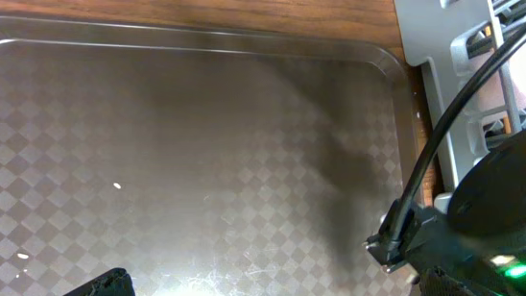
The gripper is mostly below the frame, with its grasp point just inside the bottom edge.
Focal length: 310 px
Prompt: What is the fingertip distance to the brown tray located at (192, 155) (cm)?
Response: 20.1 centimeters

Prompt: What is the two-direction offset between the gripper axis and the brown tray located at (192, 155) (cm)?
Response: 7.3 centimeters to the left; 3.5 centimeters down

